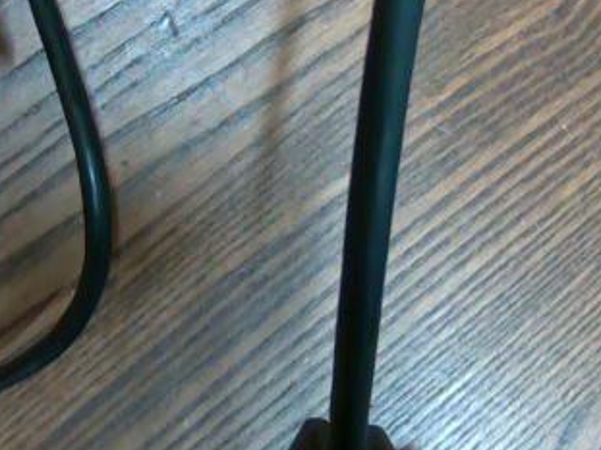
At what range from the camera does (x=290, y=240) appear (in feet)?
0.48

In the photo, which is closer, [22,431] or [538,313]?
[22,431]

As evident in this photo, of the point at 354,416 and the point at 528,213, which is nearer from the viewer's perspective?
the point at 354,416

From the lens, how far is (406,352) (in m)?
0.15

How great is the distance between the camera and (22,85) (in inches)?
5.27

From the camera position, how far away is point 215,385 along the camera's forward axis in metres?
0.15

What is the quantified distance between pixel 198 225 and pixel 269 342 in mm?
32

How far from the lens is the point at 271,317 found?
148 mm

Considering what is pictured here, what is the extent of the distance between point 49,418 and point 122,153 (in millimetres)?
60

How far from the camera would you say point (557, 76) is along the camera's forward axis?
0.15 meters

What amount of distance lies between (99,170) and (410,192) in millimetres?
71

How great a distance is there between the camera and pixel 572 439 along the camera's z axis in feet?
0.55

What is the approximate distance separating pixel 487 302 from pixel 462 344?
0.041ft

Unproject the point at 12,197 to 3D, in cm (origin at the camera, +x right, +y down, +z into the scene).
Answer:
(-5.9, -0.6, 13.5)

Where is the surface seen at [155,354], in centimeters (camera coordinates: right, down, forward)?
(-3.2, 2.9, 14.4)

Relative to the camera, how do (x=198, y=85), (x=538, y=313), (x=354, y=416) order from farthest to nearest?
(x=538, y=313) → (x=198, y=85) → (x=354, y=416)

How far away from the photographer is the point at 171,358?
0.473 feet

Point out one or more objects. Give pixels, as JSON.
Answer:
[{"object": "slack cable", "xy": [91, 215]}, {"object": "taut cable", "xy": [372, 174]}]
